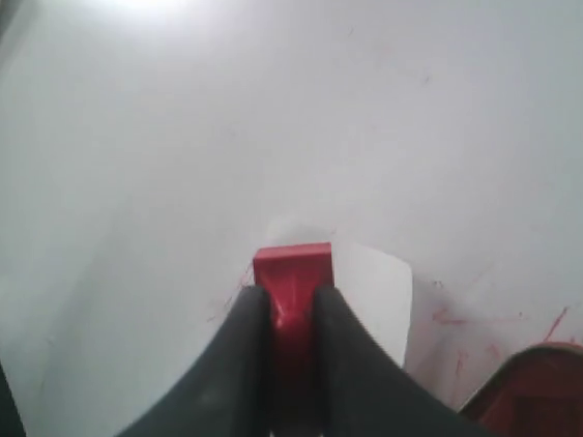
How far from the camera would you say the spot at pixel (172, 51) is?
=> 383 mm or so.
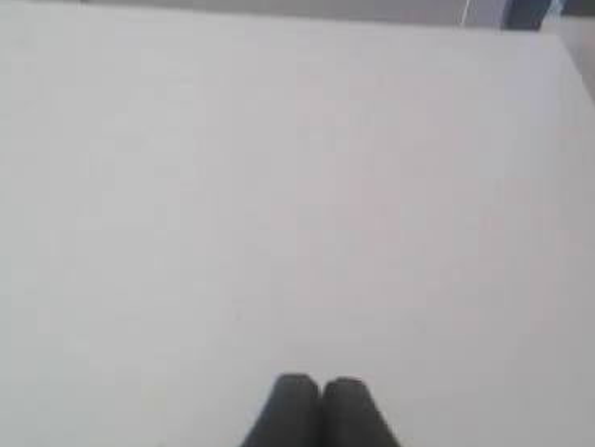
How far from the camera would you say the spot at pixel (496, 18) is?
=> 867 mm or so.
